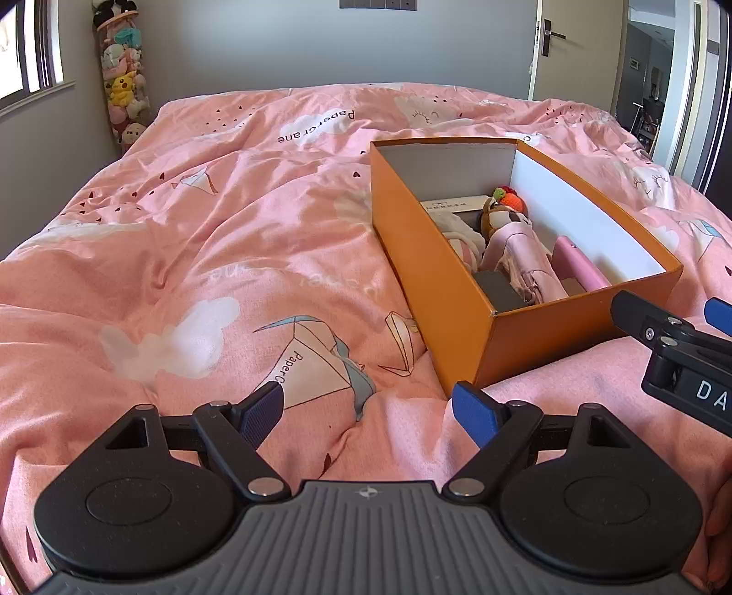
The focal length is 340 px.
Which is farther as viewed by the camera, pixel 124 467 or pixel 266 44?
pixel 266 44

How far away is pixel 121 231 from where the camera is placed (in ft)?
1.086

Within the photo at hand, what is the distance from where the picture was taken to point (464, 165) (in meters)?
0.420

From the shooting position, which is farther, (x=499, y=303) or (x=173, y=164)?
(x=173, y=164)

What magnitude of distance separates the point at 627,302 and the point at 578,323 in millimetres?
64

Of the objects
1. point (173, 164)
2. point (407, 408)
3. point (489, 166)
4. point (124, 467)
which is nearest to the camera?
point (124, 467)

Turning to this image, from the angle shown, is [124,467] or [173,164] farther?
[173,164]

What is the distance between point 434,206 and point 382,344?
0.212 m

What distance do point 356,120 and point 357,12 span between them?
1460 millimetres

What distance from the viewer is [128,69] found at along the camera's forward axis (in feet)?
3.984

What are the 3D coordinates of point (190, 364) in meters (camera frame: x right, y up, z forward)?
(-0.132, -0.044, 0.230)

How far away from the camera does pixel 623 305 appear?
0.445 ft

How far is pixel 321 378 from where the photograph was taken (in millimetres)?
232

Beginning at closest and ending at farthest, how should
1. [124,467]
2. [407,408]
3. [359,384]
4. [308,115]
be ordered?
[124,467] < [407,408] < [359,384] < [308,115]

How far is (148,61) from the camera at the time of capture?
1316 millimetres

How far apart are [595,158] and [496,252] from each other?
424 millimetres

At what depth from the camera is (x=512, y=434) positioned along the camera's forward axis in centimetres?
8.0

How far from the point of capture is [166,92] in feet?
4.917

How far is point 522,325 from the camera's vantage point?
17.9 cm

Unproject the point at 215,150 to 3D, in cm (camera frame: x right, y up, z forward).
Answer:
(-30.8, 31.7, 59.7)

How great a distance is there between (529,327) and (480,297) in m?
0.038

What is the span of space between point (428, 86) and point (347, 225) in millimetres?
960

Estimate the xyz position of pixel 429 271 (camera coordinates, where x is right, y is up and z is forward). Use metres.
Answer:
(0.048, 0.026, 0.254)
